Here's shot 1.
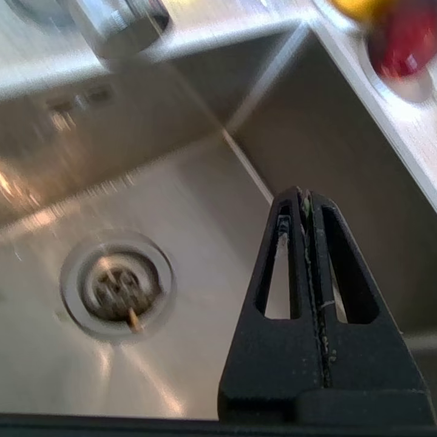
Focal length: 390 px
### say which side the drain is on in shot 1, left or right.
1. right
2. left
2.

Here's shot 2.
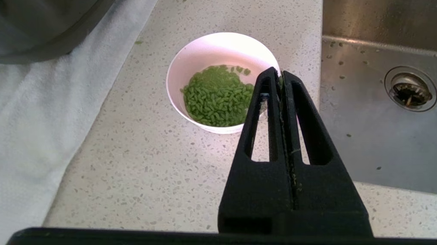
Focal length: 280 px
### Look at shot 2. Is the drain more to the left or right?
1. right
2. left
1.

